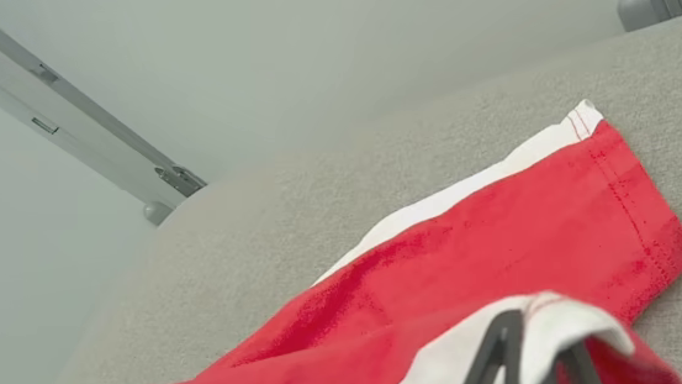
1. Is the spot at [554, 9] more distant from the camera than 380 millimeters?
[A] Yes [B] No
A
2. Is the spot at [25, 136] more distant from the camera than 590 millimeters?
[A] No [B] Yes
B
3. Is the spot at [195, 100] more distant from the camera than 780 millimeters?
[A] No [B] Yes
B
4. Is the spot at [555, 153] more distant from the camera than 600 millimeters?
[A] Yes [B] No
B
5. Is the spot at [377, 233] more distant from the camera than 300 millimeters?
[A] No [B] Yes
B
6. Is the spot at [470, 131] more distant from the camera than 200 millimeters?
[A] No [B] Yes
B
